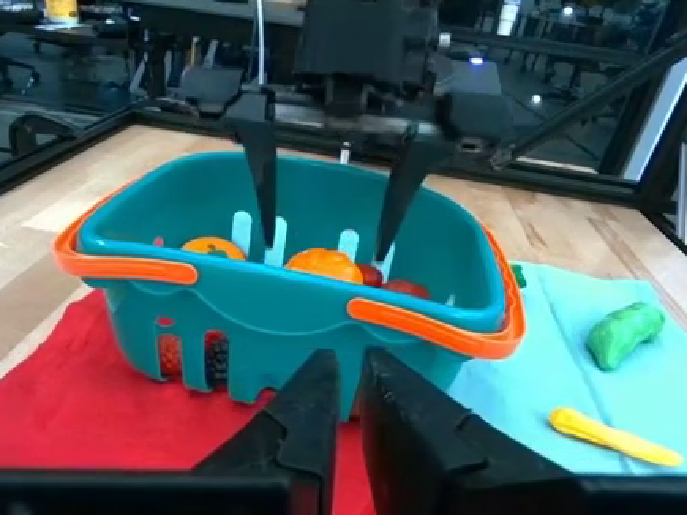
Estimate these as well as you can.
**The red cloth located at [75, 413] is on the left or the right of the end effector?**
left

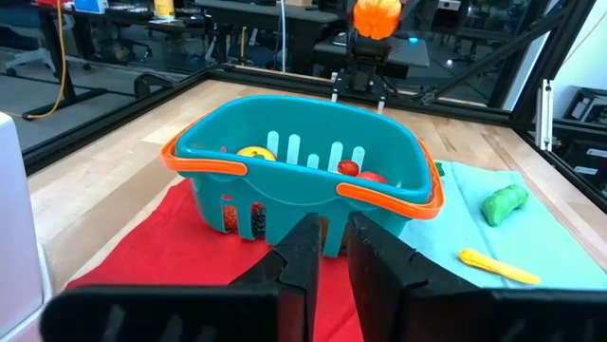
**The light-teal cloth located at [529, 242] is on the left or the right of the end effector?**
right

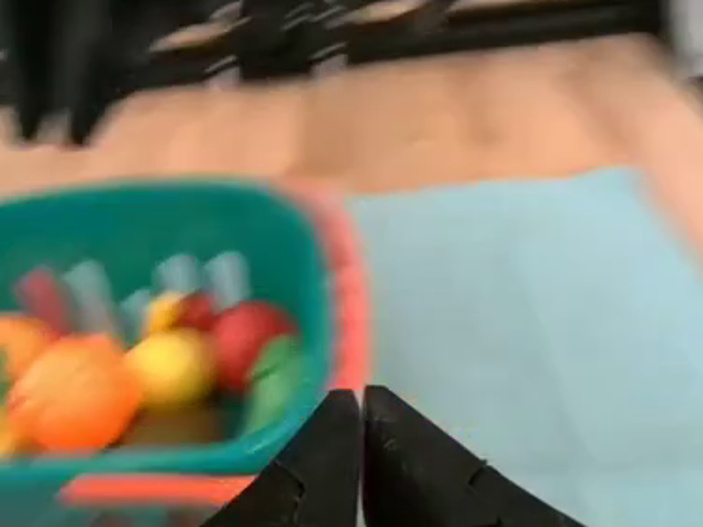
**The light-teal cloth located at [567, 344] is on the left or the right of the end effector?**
right

